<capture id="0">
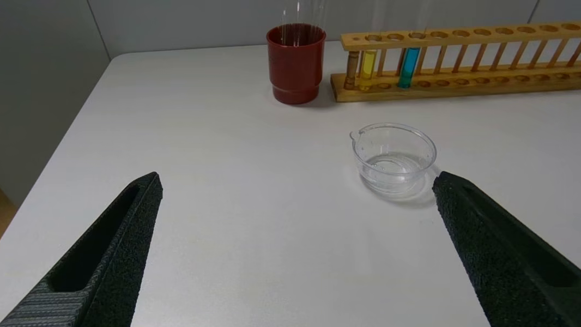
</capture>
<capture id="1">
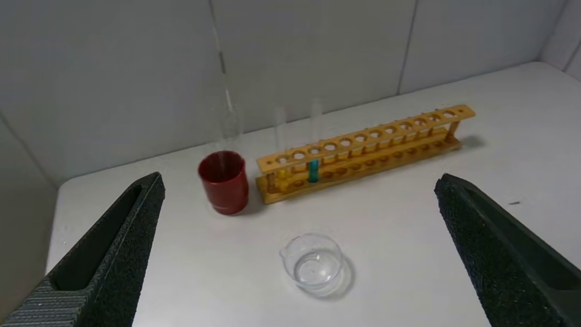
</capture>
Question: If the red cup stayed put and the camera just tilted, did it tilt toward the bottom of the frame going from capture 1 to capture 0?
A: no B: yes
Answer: B

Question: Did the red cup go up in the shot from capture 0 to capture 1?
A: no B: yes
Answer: A

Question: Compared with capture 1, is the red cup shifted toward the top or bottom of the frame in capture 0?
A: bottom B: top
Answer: B

